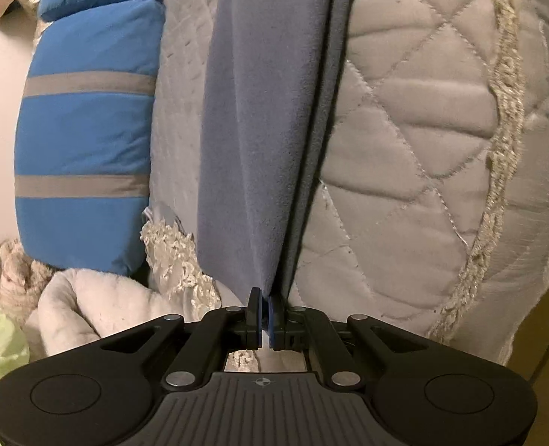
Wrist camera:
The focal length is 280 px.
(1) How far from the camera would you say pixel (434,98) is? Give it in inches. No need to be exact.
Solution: 3 in or so.
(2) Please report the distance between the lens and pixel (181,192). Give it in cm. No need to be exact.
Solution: Maybe 35 cm.
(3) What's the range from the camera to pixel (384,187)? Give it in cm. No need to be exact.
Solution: Its depth is about 11 cm.
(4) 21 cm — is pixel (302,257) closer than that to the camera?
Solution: Yes
